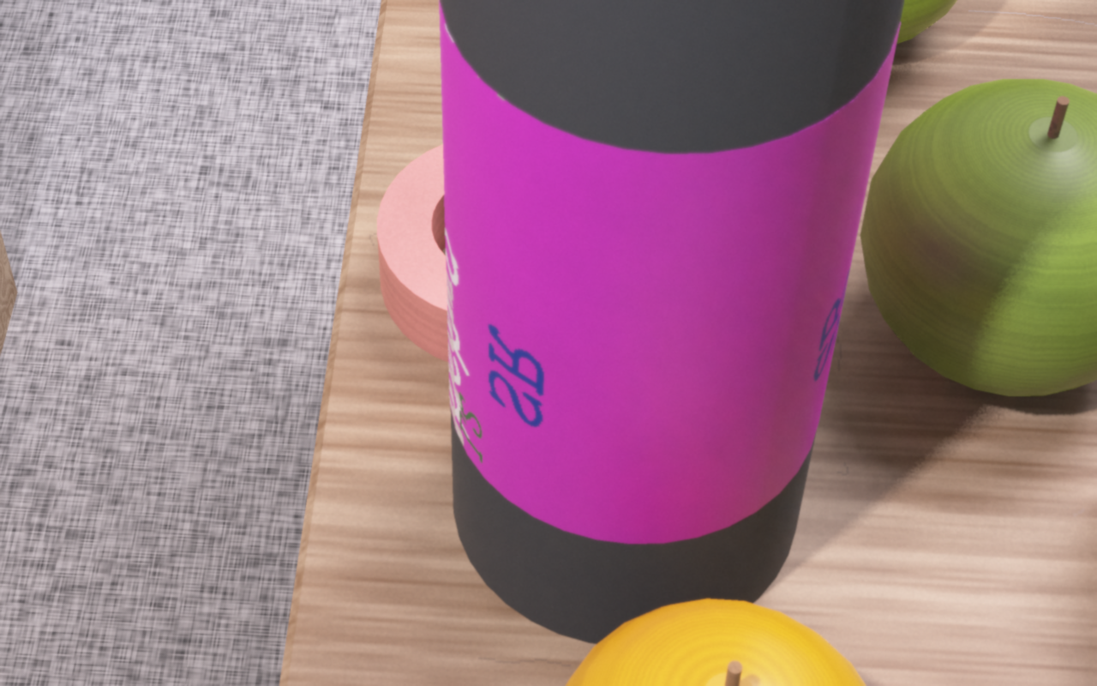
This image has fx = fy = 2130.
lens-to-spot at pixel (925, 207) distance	450 millimetres
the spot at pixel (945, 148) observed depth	453 millimetres
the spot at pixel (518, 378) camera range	386 millimetres
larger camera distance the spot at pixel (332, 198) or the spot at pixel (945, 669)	The spot at pixel (332, 198)
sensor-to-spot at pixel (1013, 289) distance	442 millimetres
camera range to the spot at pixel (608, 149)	328 millimetres
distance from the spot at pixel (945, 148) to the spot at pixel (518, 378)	122 millimetres
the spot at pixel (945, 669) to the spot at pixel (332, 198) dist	997 millimetres
